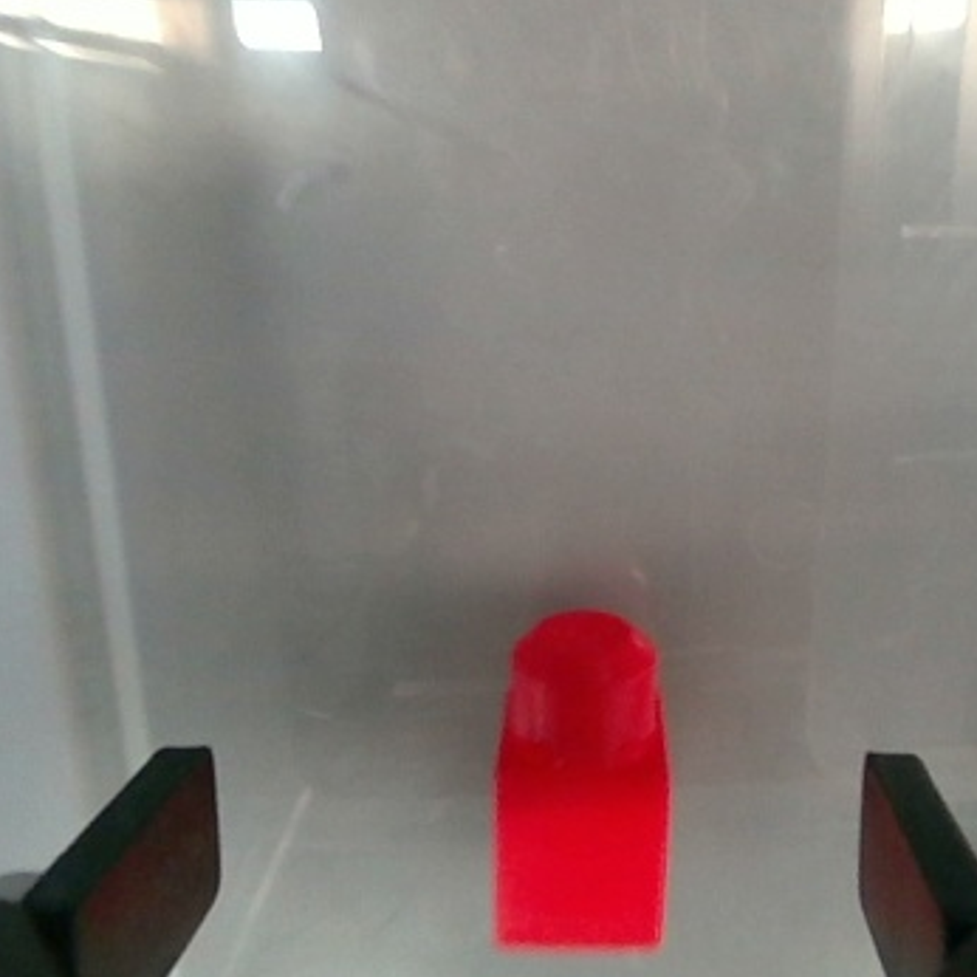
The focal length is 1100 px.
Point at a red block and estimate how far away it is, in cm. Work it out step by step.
Pixel: (585, 783)
Opposite edges: (583, 611), (583, 950)
Size in the image = 950 - 611 = 339 px
Actual size ≈ 6.0 cm
Depth = focal length × actual size / size in the image = 1100 × 6.0 / 339 = 19.5 cm
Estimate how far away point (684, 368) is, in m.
0.206
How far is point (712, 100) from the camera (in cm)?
19.3
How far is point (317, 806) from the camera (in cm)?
23.3
